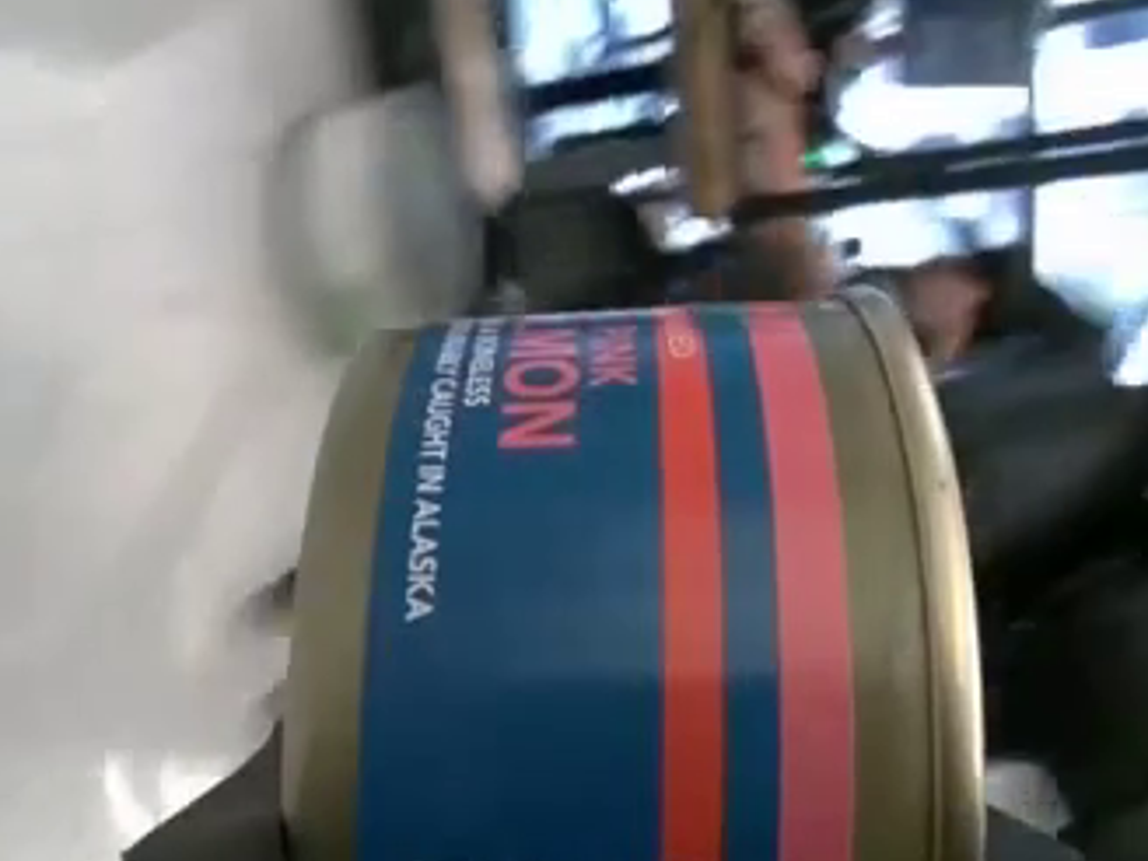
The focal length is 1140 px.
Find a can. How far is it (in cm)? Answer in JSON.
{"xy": [638, 813], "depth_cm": 7.2}
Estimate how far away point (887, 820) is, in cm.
7.1
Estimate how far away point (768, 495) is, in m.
0.077
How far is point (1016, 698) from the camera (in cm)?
25.8
